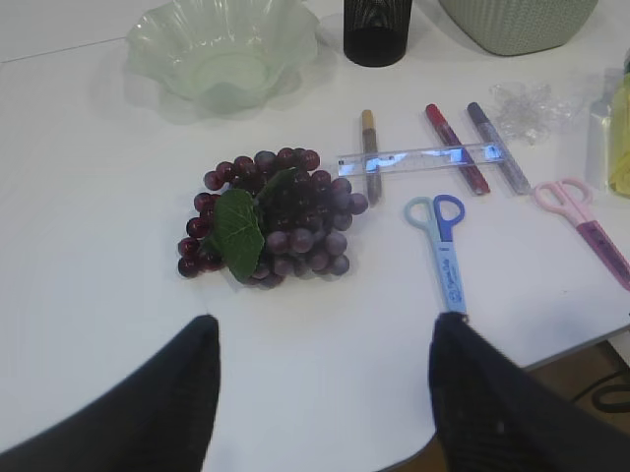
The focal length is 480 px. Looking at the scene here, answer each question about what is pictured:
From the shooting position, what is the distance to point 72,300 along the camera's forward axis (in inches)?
16.01

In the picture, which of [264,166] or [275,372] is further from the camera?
[264,166]

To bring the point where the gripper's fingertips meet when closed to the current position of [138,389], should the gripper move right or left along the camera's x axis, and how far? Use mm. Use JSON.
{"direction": "left", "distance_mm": 33}

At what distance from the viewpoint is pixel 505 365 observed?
0.09 meters

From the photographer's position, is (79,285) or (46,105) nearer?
(79,285)

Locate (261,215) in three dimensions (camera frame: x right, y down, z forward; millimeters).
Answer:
(-43, -3, 379)

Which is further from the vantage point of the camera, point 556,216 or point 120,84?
point 120,84

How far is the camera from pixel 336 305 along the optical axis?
15.54 inches

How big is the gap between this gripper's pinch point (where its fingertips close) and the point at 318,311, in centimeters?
27.4

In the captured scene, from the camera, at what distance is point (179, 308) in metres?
0.40

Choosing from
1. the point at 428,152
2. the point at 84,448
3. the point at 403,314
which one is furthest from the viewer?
the point at 428,152

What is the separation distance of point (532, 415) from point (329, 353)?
30.4 centimetres

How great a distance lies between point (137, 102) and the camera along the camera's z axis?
568 mm

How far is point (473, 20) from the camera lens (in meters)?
0.60

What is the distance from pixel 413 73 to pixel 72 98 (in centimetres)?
40.7

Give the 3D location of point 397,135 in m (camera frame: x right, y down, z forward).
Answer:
(0.087, -0.091, 0.519)

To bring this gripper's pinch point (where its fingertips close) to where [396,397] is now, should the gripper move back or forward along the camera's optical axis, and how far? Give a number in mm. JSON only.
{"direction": "forward", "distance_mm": 228}

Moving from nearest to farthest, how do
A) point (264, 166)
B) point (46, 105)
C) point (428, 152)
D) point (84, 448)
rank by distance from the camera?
point (84, 448) < point (264, 166) < point (428, 152) < point (46, 105)

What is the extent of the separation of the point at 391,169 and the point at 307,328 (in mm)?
189

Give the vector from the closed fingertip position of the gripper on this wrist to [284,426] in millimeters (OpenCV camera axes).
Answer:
(-24, 112, 219)

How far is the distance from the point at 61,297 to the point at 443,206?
343mm

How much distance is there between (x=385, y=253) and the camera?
1.392ft

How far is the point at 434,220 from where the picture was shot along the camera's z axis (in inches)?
17.34

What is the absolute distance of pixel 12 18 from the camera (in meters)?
0.70

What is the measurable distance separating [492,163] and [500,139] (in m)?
0.04

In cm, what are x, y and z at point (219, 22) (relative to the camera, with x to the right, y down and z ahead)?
(-12.3, -25.3, 62.3)

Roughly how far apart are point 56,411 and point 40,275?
126mm
